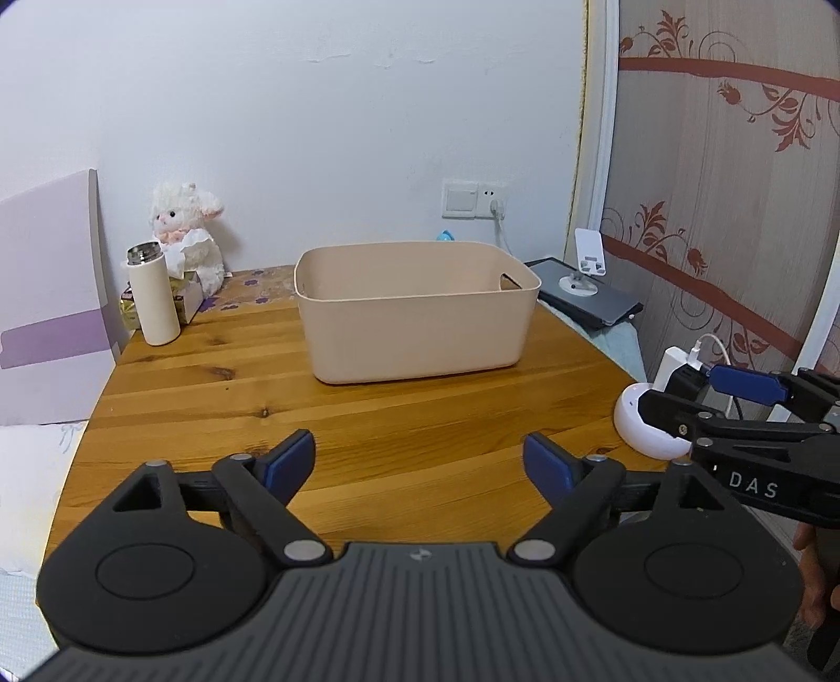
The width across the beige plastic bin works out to 27.3 cm.
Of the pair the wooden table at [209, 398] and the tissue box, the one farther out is the tissue box.
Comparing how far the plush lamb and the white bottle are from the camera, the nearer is the white bottle.
